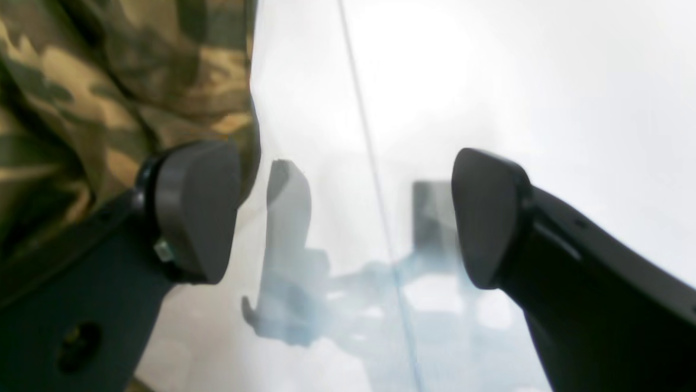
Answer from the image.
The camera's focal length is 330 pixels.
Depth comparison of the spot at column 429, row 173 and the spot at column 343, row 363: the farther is the spot at column 343, row 363.
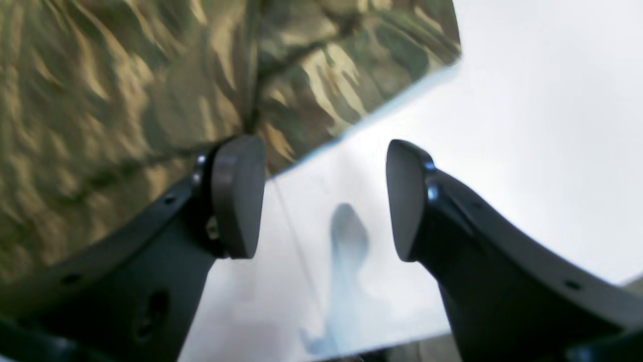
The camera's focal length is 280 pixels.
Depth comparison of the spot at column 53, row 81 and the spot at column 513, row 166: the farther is the spot at column 53, row 81.
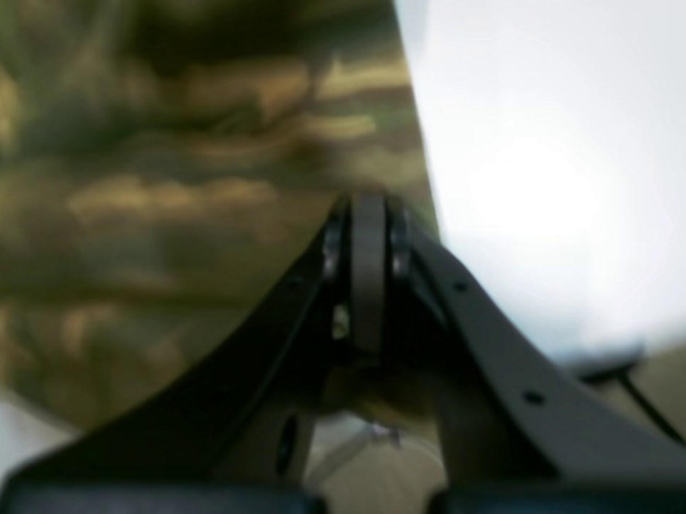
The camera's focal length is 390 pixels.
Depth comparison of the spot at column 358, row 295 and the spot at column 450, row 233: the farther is the spot at column 450, row 233.
